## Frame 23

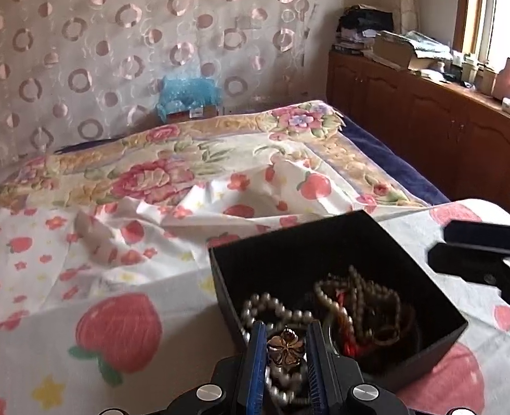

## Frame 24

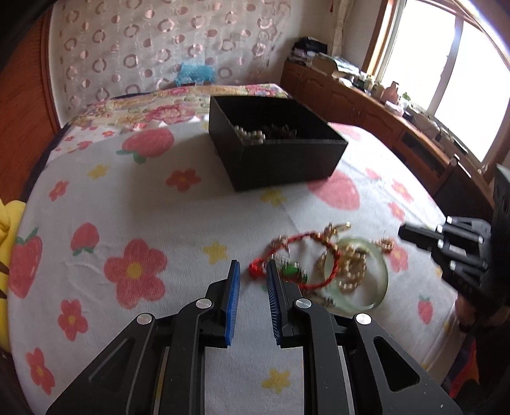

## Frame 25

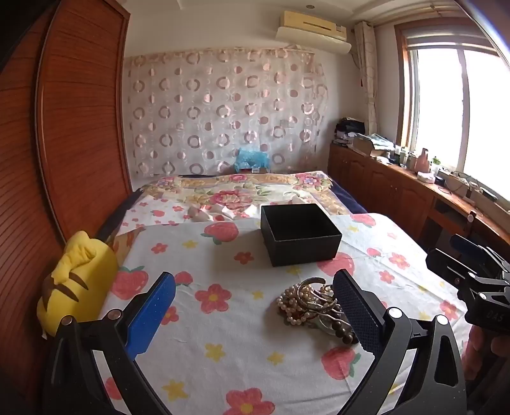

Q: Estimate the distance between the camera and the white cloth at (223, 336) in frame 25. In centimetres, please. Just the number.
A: 21.8
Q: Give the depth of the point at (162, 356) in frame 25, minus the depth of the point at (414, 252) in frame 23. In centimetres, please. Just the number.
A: -10.3
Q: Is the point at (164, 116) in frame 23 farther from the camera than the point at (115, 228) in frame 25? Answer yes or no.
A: yes
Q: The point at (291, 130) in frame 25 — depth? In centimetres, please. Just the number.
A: 202.4
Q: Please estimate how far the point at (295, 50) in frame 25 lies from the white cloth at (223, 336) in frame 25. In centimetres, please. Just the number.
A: 244.1
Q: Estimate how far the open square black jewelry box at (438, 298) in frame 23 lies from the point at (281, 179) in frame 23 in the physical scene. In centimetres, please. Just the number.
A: 64.4
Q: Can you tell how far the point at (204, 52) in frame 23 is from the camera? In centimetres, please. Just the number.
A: 178.0
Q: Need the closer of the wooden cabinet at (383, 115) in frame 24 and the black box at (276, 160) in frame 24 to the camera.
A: black box
